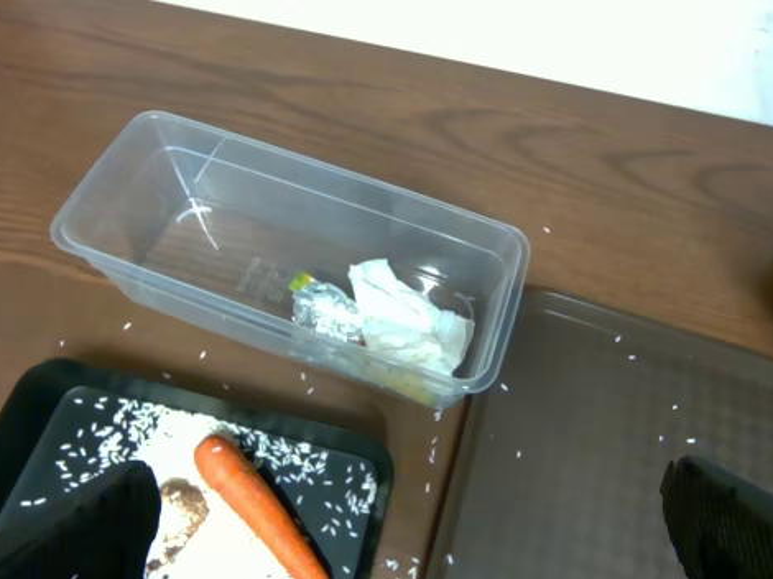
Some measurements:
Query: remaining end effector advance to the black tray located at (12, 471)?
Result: About 0.208 m along the axis.
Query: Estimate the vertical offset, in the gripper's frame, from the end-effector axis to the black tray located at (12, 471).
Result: It's 0.201 m down.
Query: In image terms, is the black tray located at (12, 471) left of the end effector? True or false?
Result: true
